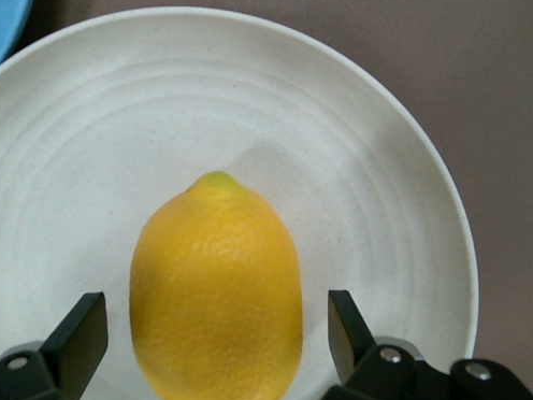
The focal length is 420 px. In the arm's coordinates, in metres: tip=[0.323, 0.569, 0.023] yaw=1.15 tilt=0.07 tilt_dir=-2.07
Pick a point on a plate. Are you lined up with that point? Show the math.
Plate: pixel (350, 139)
Going straight down, the gripper lands at: (217, 301)
Gap right in the picture ≈ 0.052 m
Gap up in the picture ≈ 0.064 m
Picture right, in the arm's axes = (cos(yaw), sin(yaw)) = (cos(1.15), sin(1.15)) = (0.408, 0.913)
Picture up, in the arm's axes = (-sin(yaw), cos(yaw)) = (-0.913, 0.408)
Move = gap right * picture right + gap up * picture up = 0.052 * (0.408, 0.913) + 0.064 * (-0.913, 0.408) = (-0.037, 0.074) m
New position = tip + move = (0.323, 0.569) + (-0.037, 0.074) = (0.286, 0.643) m
Length of the move = sqrt((-0.037)^2 + 0.074^2) = 0.083 m
Lined up (within 0.02 m)? 0.083 >= 0.02, so no
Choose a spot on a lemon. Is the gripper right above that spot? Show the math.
Lemon: pixel (216, 294)
Going straight down, the gripper lands at: (217, 301)
Gap right in the picture ≈ 0.004 m
Gap up in the picture ≈ 0.020 m
Picture right, in the arm's axes = (cos(yaw), sin(yaw)) = (cos(1.15), sin(1.15)) = (0.408, 0.913)
Picture up, in the arm's axes = (-sin(yaw), cos(yaw)) = (-0.913, 0.408)
Move = gap right * picture right + gap up * picture up = 0.004 * (0.408, 0.913) + 0.020 * (-0.913, 0.408) = (-0.017, 0.012) m
New position = tip + move = (0.323, 0.569) + (-0.017, 0.012) = (0.306, 0.581) m
Length of the move = sqrt((-0.017)^2 + 0.012^2) = 0.021 m
Lined up (within 0.02 m)? 0.021 >= 0.02, so no
